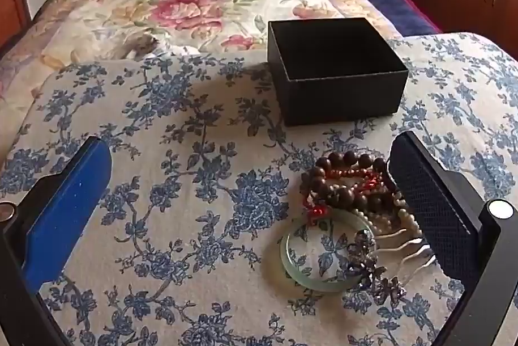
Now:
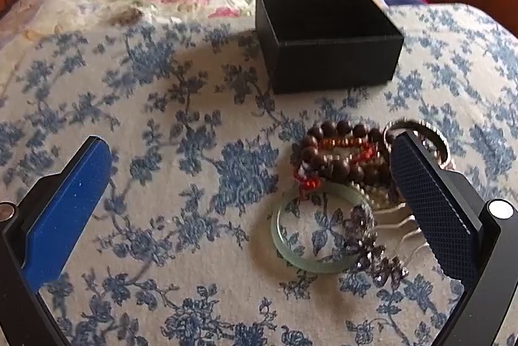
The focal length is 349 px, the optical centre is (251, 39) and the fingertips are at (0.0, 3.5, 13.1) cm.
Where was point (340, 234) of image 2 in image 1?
[344, 257]
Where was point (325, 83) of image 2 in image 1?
[333, 115]
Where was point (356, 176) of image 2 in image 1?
[360, 203]
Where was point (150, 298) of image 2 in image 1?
[169, 314]
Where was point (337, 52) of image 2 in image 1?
[344, 86]
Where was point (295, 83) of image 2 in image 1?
[305, 115]
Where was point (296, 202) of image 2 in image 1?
[304, 227]
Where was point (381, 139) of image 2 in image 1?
[384, 169]
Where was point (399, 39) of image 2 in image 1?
[404, 72]
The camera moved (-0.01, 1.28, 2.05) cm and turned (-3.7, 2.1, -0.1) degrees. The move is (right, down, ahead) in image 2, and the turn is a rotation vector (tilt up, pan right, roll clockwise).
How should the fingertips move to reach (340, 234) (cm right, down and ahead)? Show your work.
In image 1: (344, 257)
Lens distortion: too large to triangulate
Depth ≈ 20.4 cm
Right of the camera ≈ 6.0 cm
Down from the camera ≈ 13.2 cm
Offset = (right, down, depth) - fingertips = (6.0, 13.2, 20.4) - (0.0, 3.5, 13.1) = (6.0, 9.7, 7.3) cm
Between the fingers? no
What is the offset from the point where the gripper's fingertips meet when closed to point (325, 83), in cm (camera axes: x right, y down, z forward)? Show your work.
In image 1: (333, 115)
Lens distortion: small
With the camera's turn undone = (333, 115) rotated by (3.7, -2.1, 0.1) degrees = (319, 91)
Shift in y = 91 - 83 = 8 px, too small to triangulate
Depth ≈ 32.5 cm
Right of the camera = (x - centre x) · depth / focal length = (325 - 251) · 32.5 / 349 = 6.9 cm
Down from the camera = (y - centre y) · depth / focal length = (83 - 39) · 32.5 / 349 = 4.1 cm
Offset = (right, down, depth) - fingertips = (6.9, 4.1, 32.5) - (0.0, 3.5, 13.1) = (6.9, 0.6, 19.4) cm
Between the fingers? no
